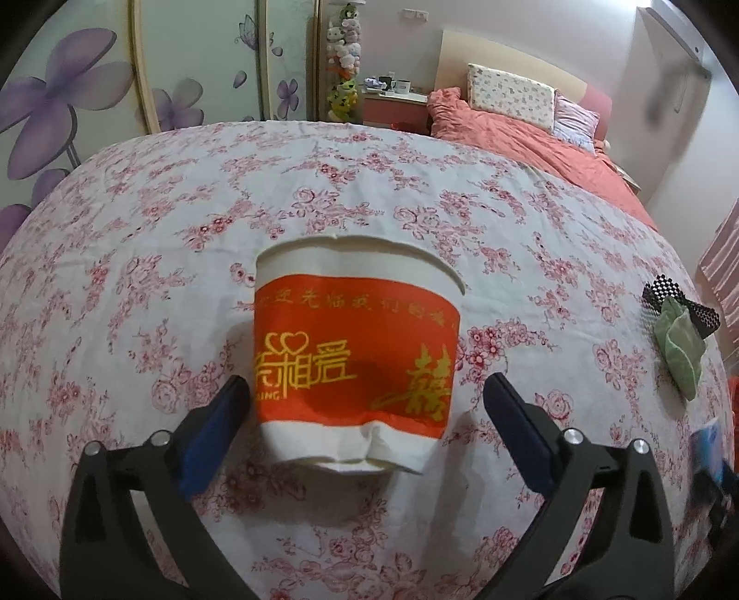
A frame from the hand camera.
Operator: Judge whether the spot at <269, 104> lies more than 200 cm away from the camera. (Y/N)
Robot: N
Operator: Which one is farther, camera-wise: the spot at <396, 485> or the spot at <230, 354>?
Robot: spot at <230, 354>
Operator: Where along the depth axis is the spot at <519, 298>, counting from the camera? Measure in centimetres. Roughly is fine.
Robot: 16
